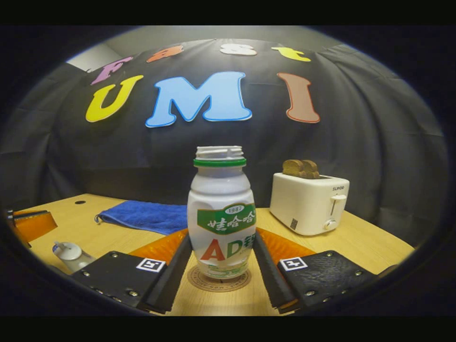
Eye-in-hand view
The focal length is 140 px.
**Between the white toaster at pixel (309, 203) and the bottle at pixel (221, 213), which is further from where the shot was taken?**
The white toaster

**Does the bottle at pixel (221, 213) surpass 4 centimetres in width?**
Yes

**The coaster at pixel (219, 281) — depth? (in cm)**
14.5 centimetres

